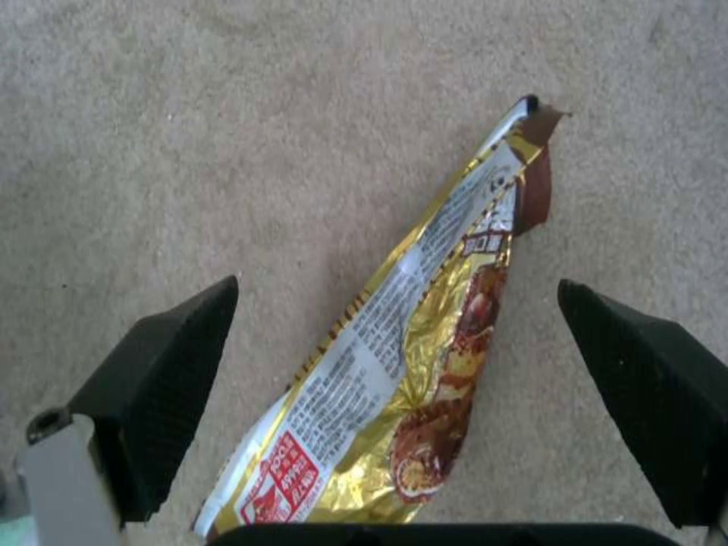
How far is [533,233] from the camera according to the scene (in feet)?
0.633

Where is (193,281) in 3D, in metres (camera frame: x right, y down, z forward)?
(-0.096, 0.005, 0.206)

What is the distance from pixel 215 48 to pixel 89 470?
209 millimetres

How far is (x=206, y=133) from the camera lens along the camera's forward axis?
0.714 feet

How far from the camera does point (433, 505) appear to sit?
7.12 inches

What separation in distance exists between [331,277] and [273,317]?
0.035 m

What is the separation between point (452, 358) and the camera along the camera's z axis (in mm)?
170

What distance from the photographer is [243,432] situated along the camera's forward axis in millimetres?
192

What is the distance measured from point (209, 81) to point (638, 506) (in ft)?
0.927

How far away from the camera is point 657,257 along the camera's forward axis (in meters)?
0.187

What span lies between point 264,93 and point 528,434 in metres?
0.200

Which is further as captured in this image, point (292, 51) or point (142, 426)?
point (292, 51)

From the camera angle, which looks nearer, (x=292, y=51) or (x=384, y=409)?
(x=384, y=409)

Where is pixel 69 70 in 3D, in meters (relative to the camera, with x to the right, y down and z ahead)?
(-0.182, -0.092, 0.226)

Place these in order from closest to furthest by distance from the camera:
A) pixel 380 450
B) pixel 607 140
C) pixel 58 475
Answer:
1. pixel 58 475
2. pixel 380 450
3. pixel 607 140

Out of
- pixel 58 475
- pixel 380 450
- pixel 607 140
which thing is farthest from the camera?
pixel 607 140

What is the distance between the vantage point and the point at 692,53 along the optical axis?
0.200 metres

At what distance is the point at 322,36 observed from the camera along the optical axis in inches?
8.57

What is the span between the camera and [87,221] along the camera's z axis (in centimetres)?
21.4

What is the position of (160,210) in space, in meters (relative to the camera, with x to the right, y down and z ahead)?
(-0.119, -0.026, 0.213)

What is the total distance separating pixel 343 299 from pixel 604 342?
125mm
